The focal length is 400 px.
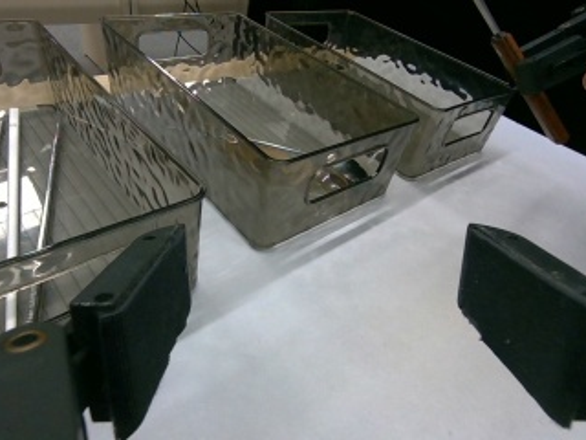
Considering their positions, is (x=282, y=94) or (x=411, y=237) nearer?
(x=411, y=237)

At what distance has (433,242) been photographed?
32.4 centimetres

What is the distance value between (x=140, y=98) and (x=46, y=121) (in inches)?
3.41

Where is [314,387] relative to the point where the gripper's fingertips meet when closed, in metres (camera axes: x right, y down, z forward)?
(0.001, 0.084, 0.100)

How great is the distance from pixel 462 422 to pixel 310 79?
314 millimetres

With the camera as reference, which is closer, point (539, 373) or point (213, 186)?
point (539, 373)

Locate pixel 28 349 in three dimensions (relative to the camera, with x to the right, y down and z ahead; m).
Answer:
(-0.041, 0.020, 0.060)

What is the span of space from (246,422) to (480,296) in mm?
147

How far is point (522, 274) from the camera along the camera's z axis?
0.08 m

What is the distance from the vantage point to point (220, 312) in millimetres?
237

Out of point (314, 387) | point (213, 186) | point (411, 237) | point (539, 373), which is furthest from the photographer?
point (411, 237)

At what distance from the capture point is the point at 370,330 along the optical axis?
24.7cm

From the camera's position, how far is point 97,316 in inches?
2.51

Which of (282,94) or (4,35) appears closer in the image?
(4,35)

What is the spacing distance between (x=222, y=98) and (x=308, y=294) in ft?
0.91

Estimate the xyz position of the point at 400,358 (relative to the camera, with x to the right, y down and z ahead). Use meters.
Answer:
(0.064, 0.082, 0.236)

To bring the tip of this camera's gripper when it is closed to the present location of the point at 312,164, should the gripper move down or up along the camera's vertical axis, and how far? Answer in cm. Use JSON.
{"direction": "up", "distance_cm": 4.2}

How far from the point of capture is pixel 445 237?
0.33 m

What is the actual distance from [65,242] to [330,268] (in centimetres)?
17.2

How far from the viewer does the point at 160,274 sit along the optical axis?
0.265ft

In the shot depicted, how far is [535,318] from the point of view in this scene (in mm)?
74

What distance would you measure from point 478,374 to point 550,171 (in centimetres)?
33.1

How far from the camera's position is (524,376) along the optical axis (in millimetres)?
78

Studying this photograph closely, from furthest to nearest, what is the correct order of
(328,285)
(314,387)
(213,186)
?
(213,186)
(328,285)
(314,387)

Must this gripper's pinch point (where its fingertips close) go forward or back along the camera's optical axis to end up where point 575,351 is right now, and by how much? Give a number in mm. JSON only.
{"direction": "back", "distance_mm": 46}

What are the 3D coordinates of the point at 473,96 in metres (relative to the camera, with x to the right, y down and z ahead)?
(0.210, -0.144, 0.459)

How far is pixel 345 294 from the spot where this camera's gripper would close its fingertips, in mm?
161
